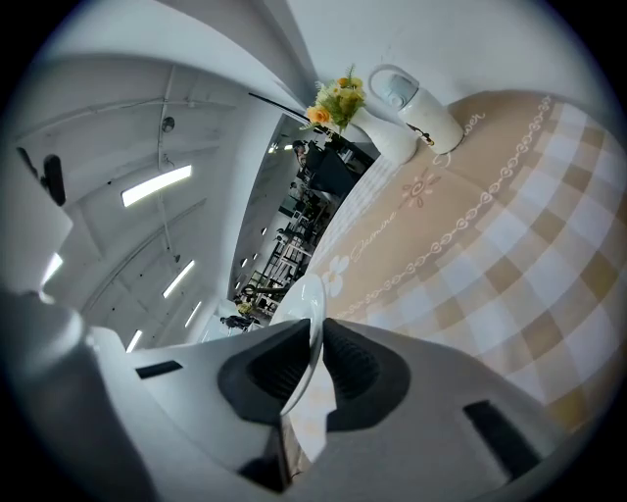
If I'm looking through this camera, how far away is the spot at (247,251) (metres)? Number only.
4.42

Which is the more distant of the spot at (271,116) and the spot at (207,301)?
spot at (207,301)

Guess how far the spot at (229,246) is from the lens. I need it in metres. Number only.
4.11

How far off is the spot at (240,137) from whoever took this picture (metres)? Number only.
2.35

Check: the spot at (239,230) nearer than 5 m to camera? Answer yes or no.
Yes.

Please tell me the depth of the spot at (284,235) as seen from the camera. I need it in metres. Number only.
3.97

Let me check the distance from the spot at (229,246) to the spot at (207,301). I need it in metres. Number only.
2.02

